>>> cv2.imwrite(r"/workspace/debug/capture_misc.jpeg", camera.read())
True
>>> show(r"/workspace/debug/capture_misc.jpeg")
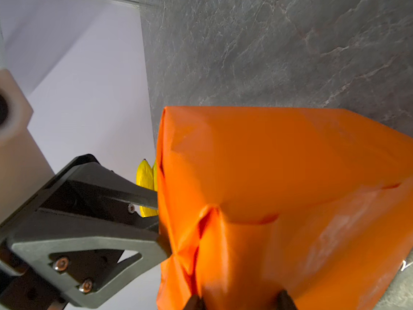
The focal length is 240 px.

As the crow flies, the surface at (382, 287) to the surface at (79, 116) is 0.710 m.
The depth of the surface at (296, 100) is 0.208 m.
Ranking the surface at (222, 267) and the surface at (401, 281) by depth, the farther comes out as the surface at (401, 281).
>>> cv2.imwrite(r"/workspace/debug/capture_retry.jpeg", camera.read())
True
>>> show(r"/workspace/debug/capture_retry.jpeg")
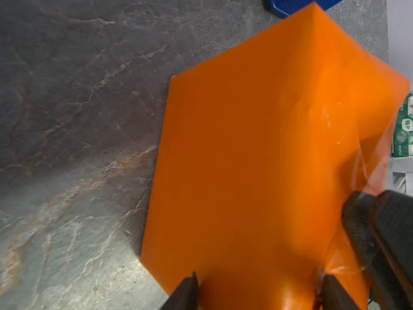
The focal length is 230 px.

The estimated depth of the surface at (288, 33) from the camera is 0.085 m.
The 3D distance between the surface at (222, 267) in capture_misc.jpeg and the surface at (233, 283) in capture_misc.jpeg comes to 0.006 m.
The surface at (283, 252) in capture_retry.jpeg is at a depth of 0.073 m.
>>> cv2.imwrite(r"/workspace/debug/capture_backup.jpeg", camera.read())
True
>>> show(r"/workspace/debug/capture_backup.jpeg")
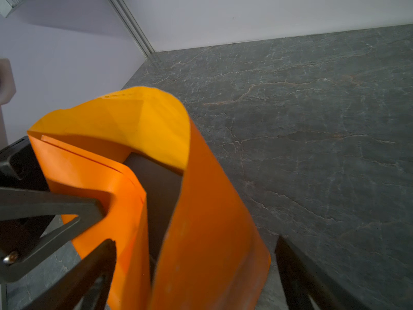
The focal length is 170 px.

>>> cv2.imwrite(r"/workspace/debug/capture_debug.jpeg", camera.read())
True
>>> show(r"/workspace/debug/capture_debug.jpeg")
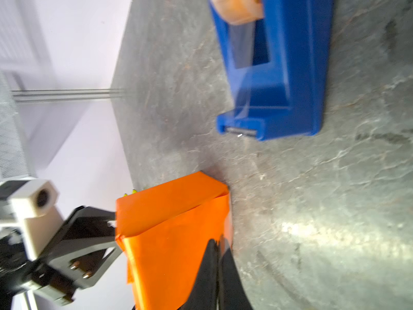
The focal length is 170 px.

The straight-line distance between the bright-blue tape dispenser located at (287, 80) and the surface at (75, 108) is 0.898 m.
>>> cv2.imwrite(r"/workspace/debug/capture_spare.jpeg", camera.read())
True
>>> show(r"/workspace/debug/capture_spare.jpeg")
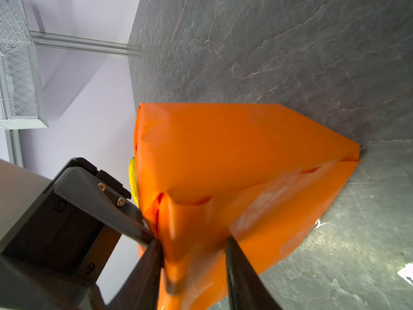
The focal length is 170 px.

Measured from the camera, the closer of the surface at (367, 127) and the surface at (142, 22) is the surface at (367, 127).
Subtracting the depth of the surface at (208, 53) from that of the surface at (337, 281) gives -0.093 m.
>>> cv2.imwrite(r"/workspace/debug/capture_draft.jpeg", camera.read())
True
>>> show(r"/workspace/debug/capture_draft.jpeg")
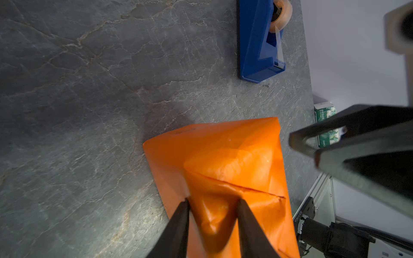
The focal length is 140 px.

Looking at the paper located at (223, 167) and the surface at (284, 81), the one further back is the surface at (284, 81).
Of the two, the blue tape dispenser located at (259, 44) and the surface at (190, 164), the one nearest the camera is the surface at (190, 164).
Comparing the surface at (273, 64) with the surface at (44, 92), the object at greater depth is the surface at (273, 64).
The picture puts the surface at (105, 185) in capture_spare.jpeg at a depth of 0.136 m.
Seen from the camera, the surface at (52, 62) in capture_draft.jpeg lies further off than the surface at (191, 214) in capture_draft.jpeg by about 0.047 m.
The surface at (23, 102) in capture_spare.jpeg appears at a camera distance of 0.418 m.
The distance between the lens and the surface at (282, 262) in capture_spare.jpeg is 0.194 m.
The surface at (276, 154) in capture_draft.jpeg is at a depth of 0.112 m.
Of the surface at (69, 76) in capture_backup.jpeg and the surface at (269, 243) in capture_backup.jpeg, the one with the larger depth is the surface at (69, 76) in capture_backup.jpeg.
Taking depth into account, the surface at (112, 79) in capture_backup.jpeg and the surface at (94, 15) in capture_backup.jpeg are 0.182 m apart.
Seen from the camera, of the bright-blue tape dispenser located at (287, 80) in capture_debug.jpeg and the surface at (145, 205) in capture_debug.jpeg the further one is the surface at (145, 205) in capture_debug.jpeg.
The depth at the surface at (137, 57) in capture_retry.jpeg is 0.172 m.
